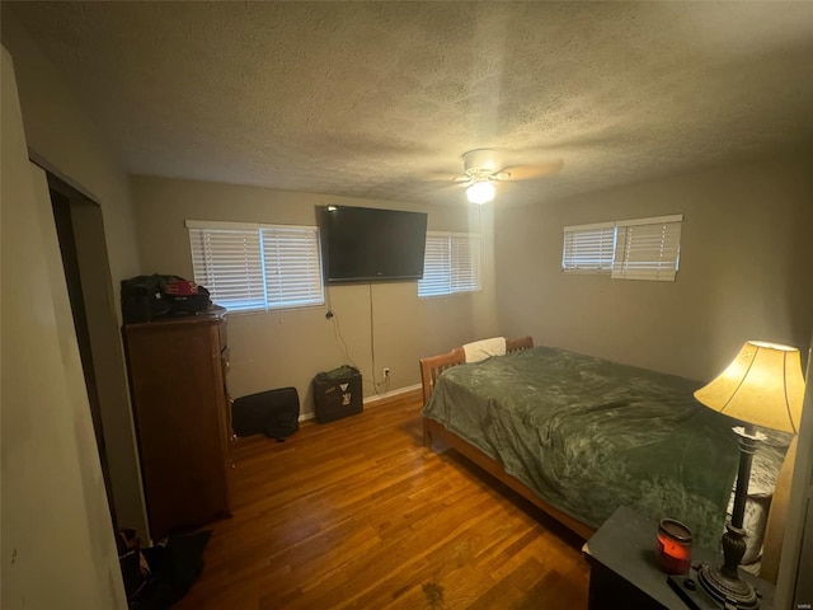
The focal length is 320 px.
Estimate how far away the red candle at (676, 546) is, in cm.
108.4
